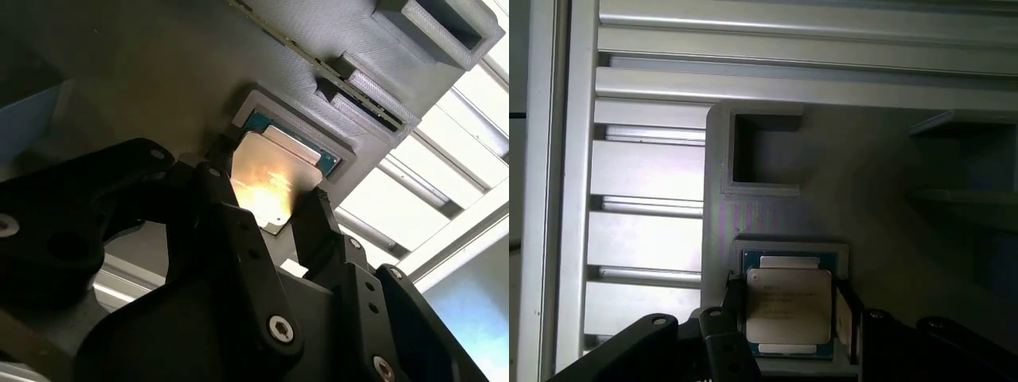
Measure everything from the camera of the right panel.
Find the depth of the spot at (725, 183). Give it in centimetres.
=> 12.8 cm
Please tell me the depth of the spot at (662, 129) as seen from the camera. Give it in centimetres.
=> 17.4 cm
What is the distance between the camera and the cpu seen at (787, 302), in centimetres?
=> 15.5 cm
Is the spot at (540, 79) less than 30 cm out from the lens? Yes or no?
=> yes
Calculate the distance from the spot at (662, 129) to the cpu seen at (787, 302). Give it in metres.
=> 0.114 m
